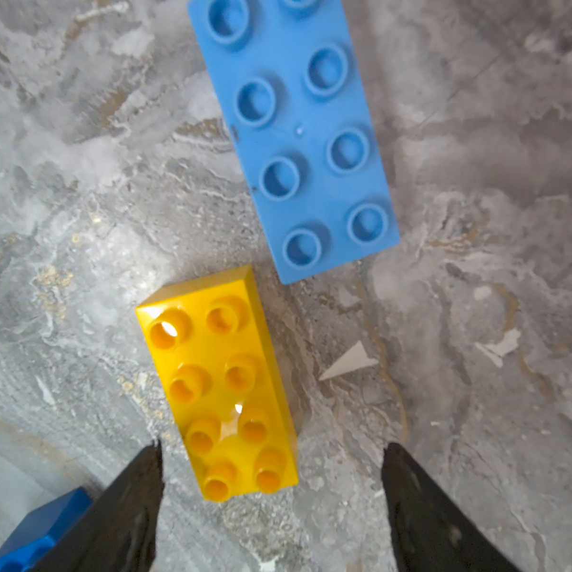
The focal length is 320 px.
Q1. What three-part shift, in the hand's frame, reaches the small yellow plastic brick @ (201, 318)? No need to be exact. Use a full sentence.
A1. In gripper coordinates, the offset from the fingertips to the small yellow plastic brick @ (201, 318) is 2 centimeters left, 4 centimeters up and 1 centimeter forward.

